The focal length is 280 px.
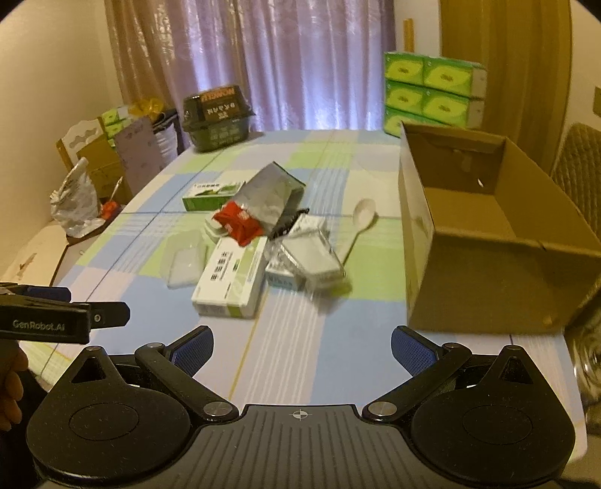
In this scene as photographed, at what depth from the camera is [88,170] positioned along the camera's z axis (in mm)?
1027

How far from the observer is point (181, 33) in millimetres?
1161

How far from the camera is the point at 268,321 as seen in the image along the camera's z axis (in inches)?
12.08

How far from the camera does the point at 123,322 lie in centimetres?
17.9

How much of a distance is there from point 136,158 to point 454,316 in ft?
4.729

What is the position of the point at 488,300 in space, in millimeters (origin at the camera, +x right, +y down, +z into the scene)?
(180, 38, 222)

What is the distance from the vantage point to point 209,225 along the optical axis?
42.4 cm

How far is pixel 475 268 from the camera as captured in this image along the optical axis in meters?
0.203

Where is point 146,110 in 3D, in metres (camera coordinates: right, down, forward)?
(-0.913, -0.895, 1.324)

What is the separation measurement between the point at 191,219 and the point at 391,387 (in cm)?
42.4

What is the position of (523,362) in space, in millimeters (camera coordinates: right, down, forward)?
(71, 32, 64)

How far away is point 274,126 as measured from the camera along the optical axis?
1.568 meters

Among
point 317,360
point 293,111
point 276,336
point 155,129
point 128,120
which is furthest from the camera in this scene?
point 293,111

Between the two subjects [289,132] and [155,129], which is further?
[155,129]

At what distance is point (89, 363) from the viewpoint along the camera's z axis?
0.064m

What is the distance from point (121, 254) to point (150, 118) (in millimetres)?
1240

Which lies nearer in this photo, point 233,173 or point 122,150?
point 233,173

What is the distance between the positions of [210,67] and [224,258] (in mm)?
1528

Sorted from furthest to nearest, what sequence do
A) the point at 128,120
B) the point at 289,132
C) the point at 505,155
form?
1. the point at 128,120
2. the point at 289,132
3. the point at 505,155

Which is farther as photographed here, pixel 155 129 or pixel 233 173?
pixel 155 129

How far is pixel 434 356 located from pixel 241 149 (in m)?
0.753

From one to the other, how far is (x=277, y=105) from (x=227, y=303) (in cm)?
151.6

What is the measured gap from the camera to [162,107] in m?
1.395
